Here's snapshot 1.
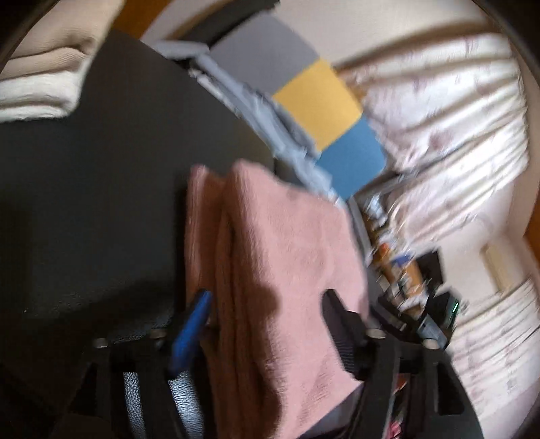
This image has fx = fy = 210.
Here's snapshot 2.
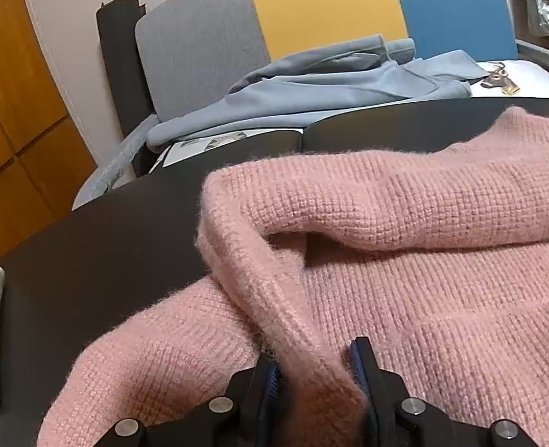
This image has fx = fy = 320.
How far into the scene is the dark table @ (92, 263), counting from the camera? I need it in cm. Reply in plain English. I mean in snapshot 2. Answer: It's 29.5 cm away.
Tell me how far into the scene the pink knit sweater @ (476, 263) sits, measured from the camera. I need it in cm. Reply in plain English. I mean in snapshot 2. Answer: Roughly 12.8 cm.
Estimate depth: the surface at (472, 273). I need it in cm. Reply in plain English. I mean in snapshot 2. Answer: Maybe 12.5 cm.
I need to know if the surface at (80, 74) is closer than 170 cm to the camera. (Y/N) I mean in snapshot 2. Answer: Y
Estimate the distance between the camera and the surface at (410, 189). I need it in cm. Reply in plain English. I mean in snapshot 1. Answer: 126.6 cm, roughly.
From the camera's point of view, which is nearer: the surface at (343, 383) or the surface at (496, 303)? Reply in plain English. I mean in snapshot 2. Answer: Looks like the surface at (343, 383).
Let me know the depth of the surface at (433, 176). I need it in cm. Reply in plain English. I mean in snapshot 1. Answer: I'd estimate 114.1 cm.
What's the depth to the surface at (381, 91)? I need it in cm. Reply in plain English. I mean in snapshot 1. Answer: Maybe 84.3 cm.
